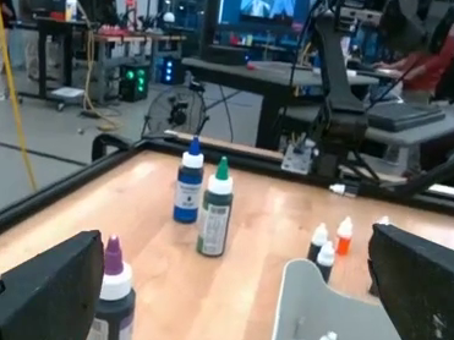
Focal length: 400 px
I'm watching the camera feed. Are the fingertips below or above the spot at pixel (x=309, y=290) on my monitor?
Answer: In the shot, the fingertips are above the spot at pixel (x=309, y=290).
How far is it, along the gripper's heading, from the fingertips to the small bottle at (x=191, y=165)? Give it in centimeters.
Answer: 37.3 cm along the approach axis.
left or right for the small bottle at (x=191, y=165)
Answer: I'd say left.
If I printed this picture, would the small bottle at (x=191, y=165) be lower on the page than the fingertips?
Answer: No.
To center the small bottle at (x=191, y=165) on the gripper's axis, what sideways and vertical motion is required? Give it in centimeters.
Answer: It's 1.8 cm left and 11.2 cm down.
